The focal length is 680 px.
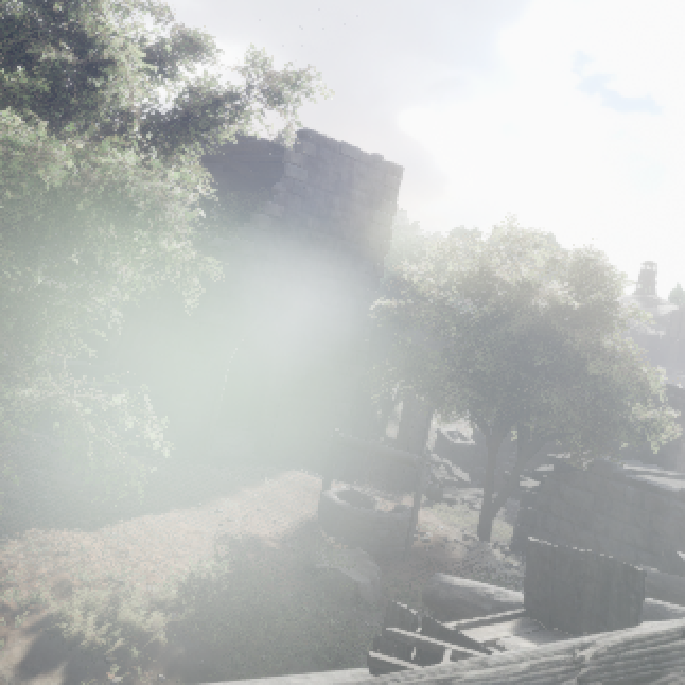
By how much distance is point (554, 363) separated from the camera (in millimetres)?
15091

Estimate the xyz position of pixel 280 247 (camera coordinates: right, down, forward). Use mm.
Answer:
(-1776, -2857, 19627)

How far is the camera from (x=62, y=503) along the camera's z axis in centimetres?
1124

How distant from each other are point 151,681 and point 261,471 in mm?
8869

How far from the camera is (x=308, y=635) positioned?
1007 cm

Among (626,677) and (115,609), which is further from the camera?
(115,609)

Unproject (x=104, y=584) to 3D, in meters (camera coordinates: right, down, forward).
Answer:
(-3.01, 3.01, 9.20)

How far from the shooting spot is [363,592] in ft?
37.6

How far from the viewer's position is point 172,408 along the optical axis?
742 inches

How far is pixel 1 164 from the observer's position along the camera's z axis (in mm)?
3821

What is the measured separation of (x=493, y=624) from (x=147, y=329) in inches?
675

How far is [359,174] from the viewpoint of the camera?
2094cm

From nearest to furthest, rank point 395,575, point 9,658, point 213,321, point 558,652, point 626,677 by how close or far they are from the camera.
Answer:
point 626,677 → point 558,652 → point 9,658 → point 395,575 → point 213,321

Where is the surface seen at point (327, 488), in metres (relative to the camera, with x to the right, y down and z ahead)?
(-0.30, 3.09, 15.28)

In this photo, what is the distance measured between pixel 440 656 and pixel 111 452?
2.37 meters

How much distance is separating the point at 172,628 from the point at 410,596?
468cm

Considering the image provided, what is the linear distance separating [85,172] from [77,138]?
0.31 metres

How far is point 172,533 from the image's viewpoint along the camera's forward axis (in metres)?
11.4

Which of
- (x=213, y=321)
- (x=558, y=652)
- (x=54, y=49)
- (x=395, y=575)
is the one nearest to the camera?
(x=558, y=652)

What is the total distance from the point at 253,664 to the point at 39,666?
253 cm

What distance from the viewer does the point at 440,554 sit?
49.1 ft

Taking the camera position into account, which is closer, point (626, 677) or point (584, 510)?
point (626, 677)

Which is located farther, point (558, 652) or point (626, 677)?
point (558, 652)
